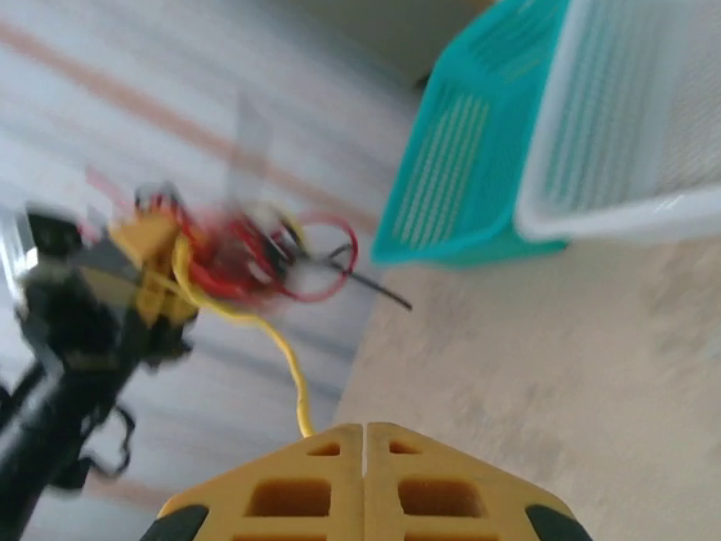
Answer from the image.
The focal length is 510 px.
Query: I want to know how far point (44, 280) is from the camera. Report lengths in inches. Tell me briefly.
Result: Close to 12.0 inches.
Query: I'm wondering how far point (128, 12) is from point (654, 455). Report lengths in inches. Tell me briefly.
Result: Estimated: 34.1 inches.
Query: For this image, determine the depth of point (368, 278). Report lengths in inches. Tell me briefly.
Result: Its depth is about 35.6 inches.
Query: Depth of point (152, 486) from the viewer, in inches? Tell me briefly.
Result: Its depth is about 29.2 inches.
Query: How far is point (17, 37) away from point (44, 280), in inches? Tell me briefly.
Result: Best guess: 23.2 inches.
Query: please estimate depth for point (17, 37)
Report lengths in inches. Tell me briefly.
Result: 27.6 inches.
Query: Give me the depth of point (128, 12). Report lengths in inches. Tell me briefly.
Result: 30.0 inches or so.
